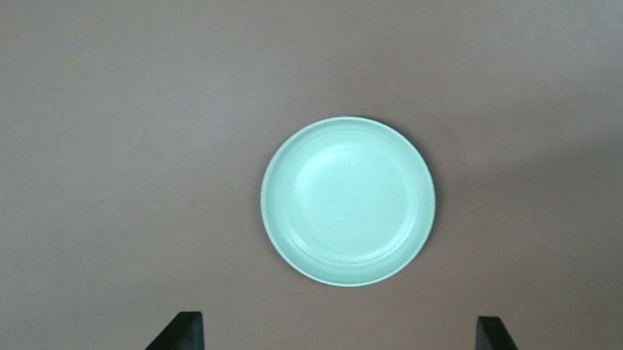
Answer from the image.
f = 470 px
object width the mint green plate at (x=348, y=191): 20 cm
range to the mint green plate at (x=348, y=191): 55 cm
